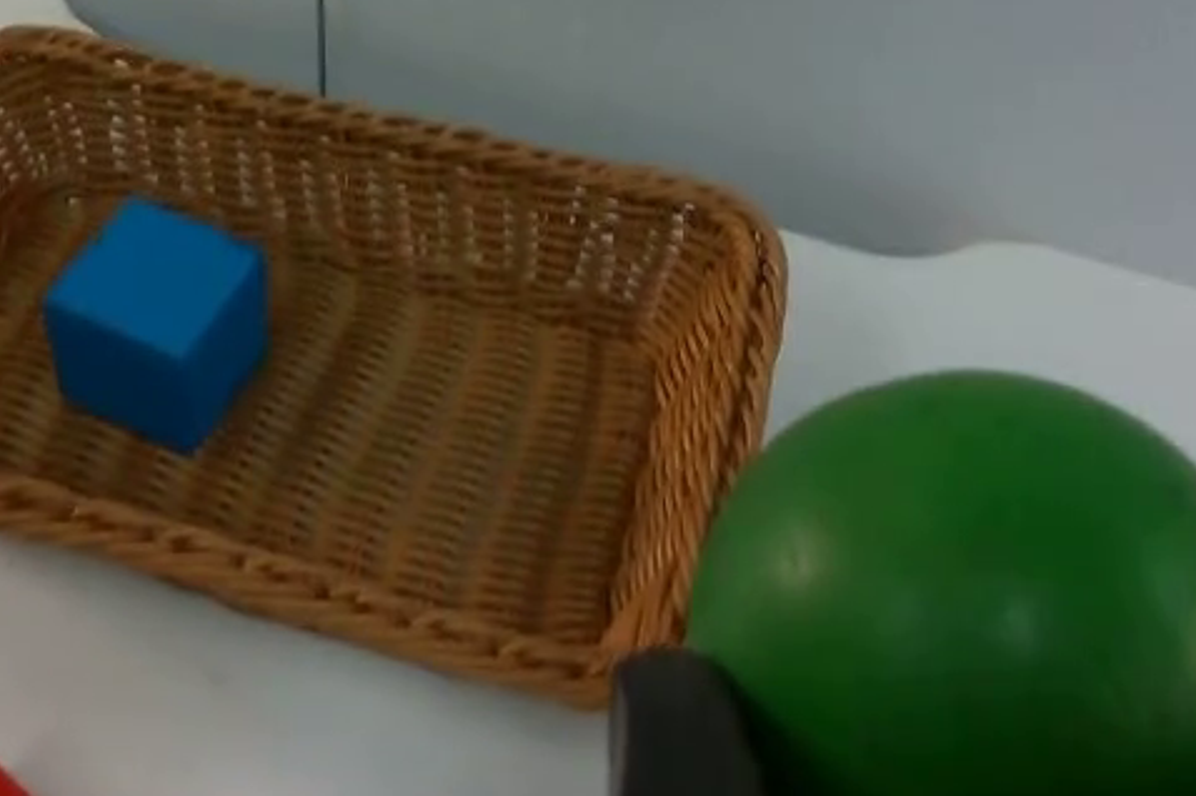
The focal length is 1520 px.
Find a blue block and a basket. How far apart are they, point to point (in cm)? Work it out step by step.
Blue block: at (153, 311), depth ≈ 46.1 cm
Basket: at (481, 449), depth ≈ 50.0 cm
Difference across the image ≈ 11.0 cm
Depth difference = 50.0 - 46.1 = 3.9 cm
Straight-line distance = √(difference across the image² + depth difference²) = √(11.0² + 3.9²) = 11.7 cm
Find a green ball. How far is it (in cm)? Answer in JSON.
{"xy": [954, 591], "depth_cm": 11.2}
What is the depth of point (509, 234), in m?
0.526
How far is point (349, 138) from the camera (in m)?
0.523
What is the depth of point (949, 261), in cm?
57.5
